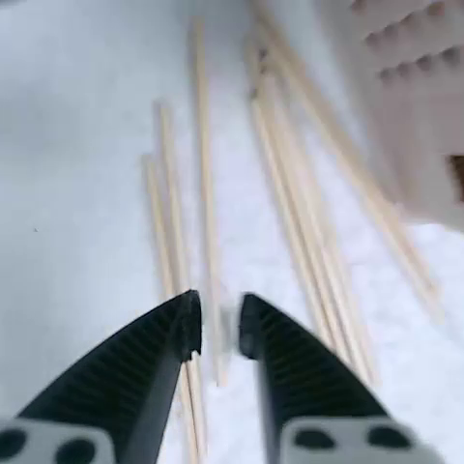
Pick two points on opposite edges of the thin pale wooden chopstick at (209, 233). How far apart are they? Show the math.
True size ≈ 20.5 cm
Edges: (195, 19), (219, 385)
Apparent size = √((219 - 195)² + (385 - 19)²) = 367 px
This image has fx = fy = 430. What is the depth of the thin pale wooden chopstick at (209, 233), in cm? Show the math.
Distance = focal length × true size / apparent size = 430 × 20.5 / 367 = 24.0 cm
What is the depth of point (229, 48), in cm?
23.0
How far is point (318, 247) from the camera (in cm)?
25.1
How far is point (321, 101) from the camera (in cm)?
23.7
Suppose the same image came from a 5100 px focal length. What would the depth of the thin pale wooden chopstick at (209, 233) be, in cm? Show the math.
Distance = focal length × true size / apparent size = 5100 × 20.5 / 367 = 284.9 cm
